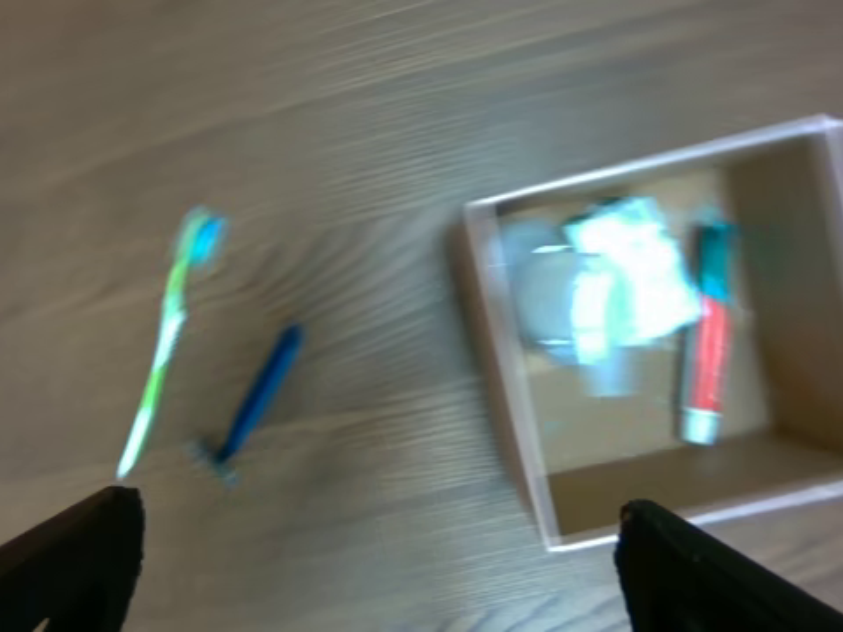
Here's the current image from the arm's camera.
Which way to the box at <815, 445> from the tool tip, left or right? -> right
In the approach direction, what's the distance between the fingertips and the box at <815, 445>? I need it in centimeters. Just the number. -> 20.2
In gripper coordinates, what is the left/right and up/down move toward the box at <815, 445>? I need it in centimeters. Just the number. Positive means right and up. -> [26.4, -14.6]
